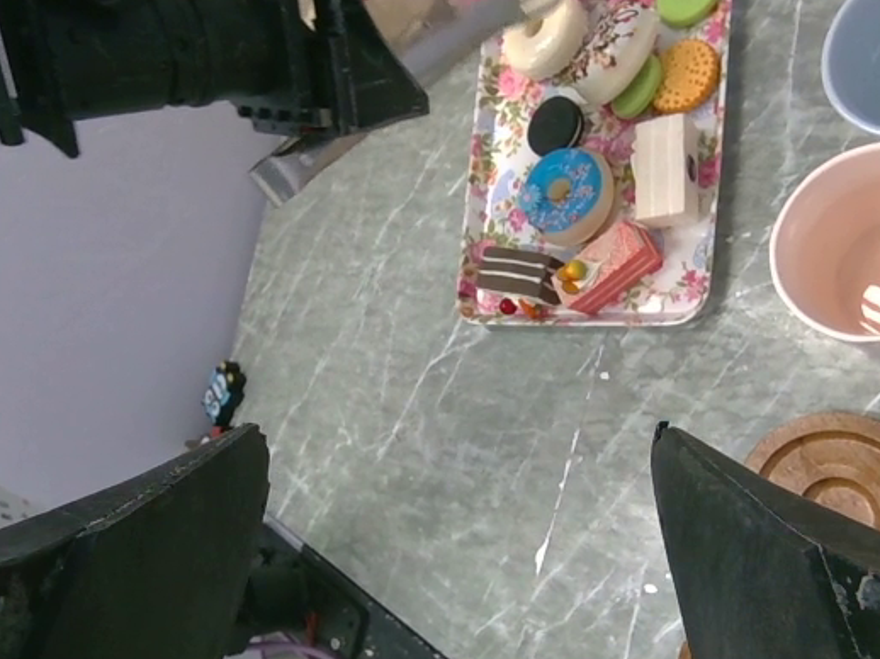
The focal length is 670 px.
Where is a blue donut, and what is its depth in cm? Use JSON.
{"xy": [575, 167], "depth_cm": 45.9}
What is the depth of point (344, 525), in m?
0.638
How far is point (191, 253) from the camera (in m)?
0.793
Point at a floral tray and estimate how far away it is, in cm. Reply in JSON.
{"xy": [671, 294], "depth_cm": 43.5}
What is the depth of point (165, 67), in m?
0.300
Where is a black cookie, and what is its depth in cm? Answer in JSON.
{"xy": [556, 128], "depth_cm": 49.7}
